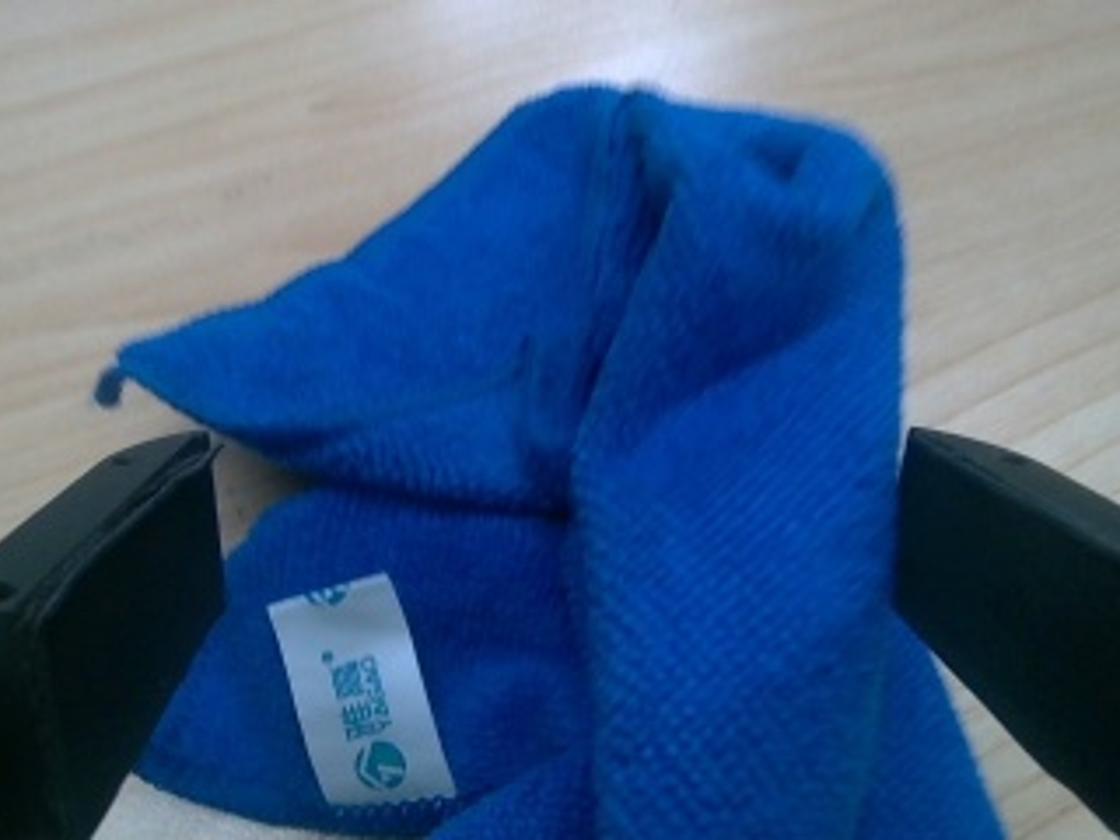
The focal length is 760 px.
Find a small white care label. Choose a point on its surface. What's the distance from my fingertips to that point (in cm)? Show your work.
Where the fingertips would meet: at (534, 470), depth ≈ 11.4 cm
Small white care label: at (341, 635), depth ≈ 11.5 cm
Ahead = object depth - fingertip depth = 11.5 - 11.4 = 0.1 cm
Right of the fingertips ≈ -2.9 cm
Down from the fingertips ≈ 2.5 cm
Total distance = sqrt(ahead^2 + right^2 + down^2) = sqrt(0.1^2 + (-2.9)^2 + 2.5^2) = 3.8 cm
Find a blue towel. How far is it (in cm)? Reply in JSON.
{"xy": [666, 544], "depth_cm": 9.6}
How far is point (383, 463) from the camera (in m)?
0.139
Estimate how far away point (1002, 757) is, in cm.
11.8
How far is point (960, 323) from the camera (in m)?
0.177
